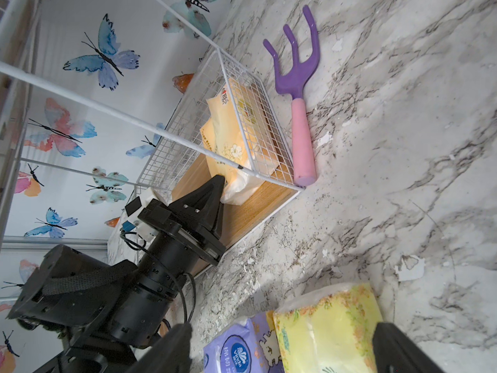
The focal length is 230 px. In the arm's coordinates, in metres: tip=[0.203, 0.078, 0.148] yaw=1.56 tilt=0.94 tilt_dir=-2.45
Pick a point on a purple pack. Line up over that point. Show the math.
Purple pack: at (243, 369)
Where the gripper would land: (389, 297)
Gap right in the picture: about -0.120 m
Gap up in the picture: about -0.069 m
Picture right, in the arm's axes = (cos(yaw), sin(yaw)) = (cos(1.56), sin(1.56)) = (0.011, 1.000)
Picture up, in the arm's axes = (-sin(yaw), cos(yaw)) = (-1.000, 0.011)
Move = gap right * picture right + gap up * picture up = -0.120 * (0.011, 1.000) + (-0.069) * (-1.000, 0.011) = (0.068, -0.121) m
Goal = tip + move = (0.203, 0.078) + (0.068, -0.121) = (0.271, -0.043) m
Length of the move = sqrt(0.068^2 + (-0.121)^2) = 0.139 m
Lined up to begin with (within 0.02 m)? 0.139 >= 0.02, so no
